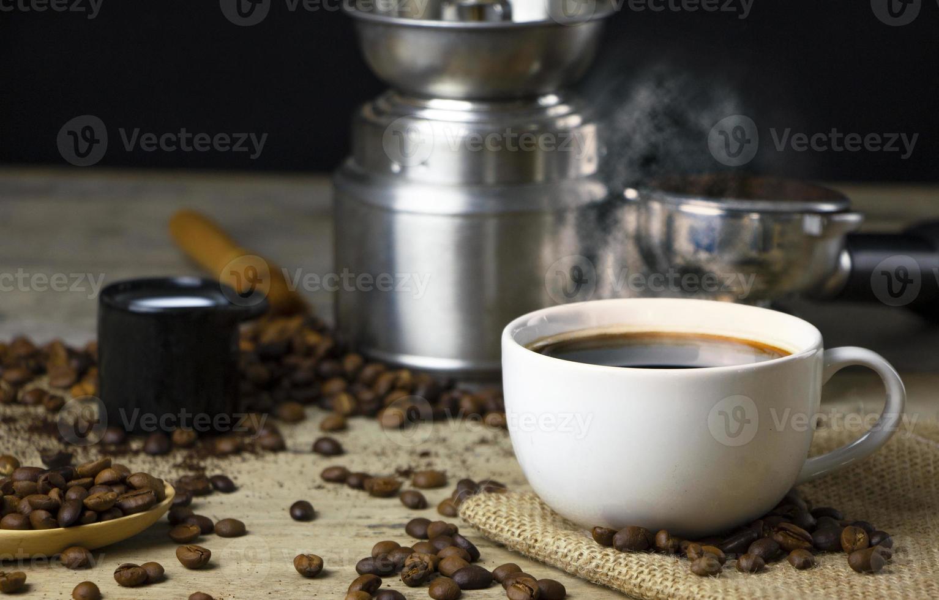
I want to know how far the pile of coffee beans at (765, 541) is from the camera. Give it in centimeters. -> 51 centimeters
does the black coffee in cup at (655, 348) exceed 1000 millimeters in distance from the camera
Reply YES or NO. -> NO
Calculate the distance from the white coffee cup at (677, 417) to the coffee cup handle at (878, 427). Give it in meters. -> 0.07 meters
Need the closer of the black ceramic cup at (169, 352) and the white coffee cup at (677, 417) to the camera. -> The white coffee cup
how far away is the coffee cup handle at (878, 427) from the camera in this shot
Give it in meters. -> 0.54 meters
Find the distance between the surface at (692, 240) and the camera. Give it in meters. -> 0.67 meters
